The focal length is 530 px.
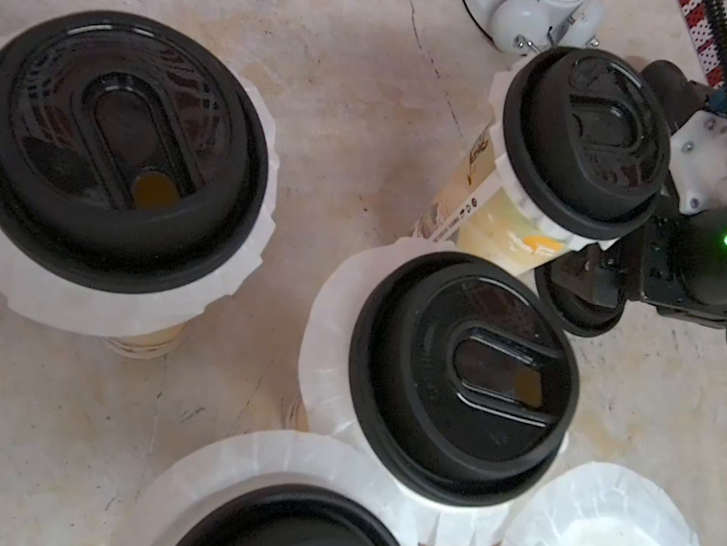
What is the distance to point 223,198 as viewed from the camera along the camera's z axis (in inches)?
6.65

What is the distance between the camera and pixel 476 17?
51.8 cm

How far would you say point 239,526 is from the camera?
150 millimetres

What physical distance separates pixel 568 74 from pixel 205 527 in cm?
22.7

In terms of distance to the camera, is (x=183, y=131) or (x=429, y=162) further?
(x=429, y=162)

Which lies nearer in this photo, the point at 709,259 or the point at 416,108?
the point at 709,259

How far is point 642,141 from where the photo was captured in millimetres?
261

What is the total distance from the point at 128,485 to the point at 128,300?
0.177 metres

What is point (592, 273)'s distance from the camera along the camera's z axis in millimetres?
366

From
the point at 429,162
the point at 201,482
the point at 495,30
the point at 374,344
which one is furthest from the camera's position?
the point at 495,30

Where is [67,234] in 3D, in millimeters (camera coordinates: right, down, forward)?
(-86, -10, 156)

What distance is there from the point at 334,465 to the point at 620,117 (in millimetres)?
202

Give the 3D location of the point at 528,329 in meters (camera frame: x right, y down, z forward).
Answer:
(0.060, 0.020, 0.194)

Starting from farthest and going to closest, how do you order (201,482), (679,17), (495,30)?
1. (679,17)
2. (495,30)
3. (201,482)

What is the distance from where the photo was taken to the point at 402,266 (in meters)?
0.199

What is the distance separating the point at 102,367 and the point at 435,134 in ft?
1.006

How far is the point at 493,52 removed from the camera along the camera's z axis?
0.518m

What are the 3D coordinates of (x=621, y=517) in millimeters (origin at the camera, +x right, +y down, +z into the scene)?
(102, 91, 204)

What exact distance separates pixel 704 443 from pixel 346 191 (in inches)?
14.80

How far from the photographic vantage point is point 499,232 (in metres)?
0.282

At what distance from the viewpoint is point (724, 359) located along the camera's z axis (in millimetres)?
506

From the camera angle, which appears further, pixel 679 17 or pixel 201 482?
pixel 679 17

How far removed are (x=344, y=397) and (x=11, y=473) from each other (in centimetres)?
21.7
